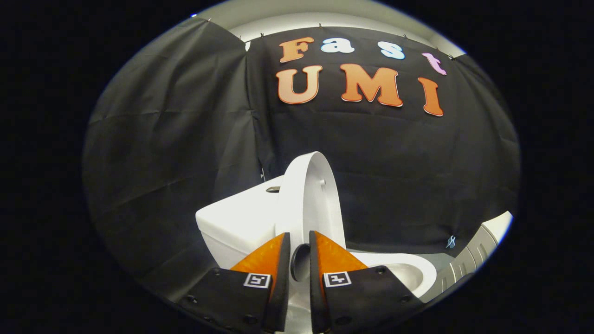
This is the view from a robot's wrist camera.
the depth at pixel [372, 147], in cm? About 78.9 cm.
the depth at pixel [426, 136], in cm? About 66.8 cm.
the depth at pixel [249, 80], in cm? About 87.2 cm.
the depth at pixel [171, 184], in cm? About 58.0 cm.
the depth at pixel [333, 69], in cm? About 73.9 cm.
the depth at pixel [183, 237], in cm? About 60.6 cm.
